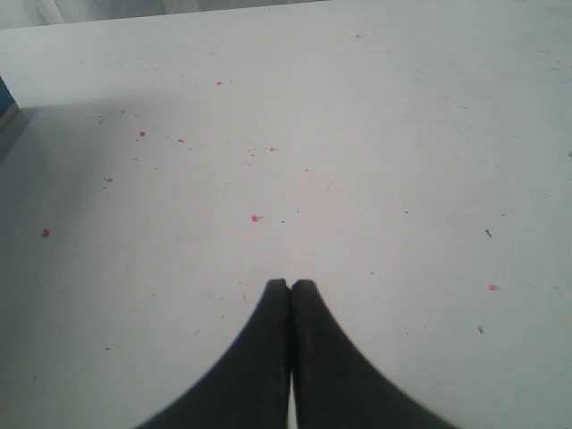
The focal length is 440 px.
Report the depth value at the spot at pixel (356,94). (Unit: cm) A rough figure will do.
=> 45 centimetres
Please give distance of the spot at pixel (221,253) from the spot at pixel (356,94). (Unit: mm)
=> 234 millimetres
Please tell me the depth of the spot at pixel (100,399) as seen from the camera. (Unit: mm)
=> 233 millimetres
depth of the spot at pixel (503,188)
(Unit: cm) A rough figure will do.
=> 33 centimetres
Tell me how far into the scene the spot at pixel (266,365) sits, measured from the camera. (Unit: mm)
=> 76 millimetres
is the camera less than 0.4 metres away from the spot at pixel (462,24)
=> nope
